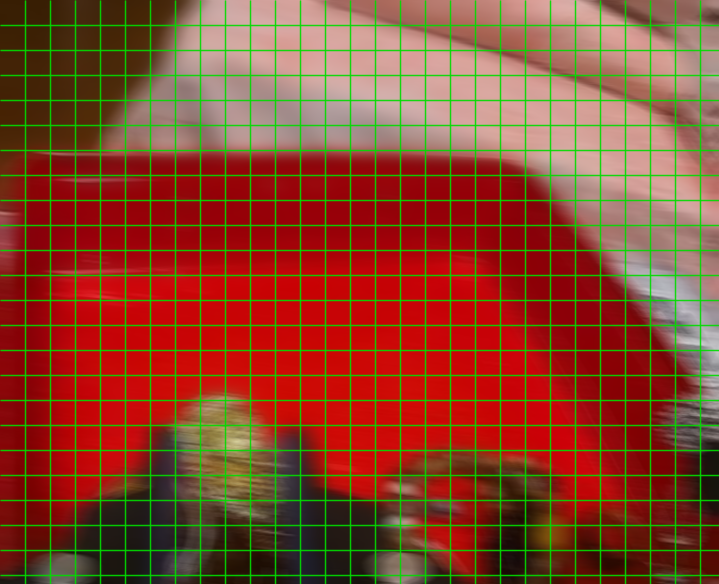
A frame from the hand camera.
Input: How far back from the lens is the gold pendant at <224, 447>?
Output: 0.118 meters.
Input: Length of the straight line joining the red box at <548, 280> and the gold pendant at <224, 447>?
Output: 0.241 meters.
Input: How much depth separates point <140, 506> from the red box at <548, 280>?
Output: 0.232 meters.
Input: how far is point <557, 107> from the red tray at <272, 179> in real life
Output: 0.592 meters.
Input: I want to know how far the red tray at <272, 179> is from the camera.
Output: 0.289 meters.
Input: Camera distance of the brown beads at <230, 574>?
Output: 0.177 meters.
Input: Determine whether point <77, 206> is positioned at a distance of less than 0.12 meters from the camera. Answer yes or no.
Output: No.
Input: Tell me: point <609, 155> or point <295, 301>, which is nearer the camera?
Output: Point <295, 301>.
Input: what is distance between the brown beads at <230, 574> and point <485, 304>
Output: 0.216 meters.
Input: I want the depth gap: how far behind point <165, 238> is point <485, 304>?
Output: 0.061 meters.
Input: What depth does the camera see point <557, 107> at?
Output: 0.773 meters.
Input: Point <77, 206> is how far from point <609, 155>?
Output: 0.646 meters.
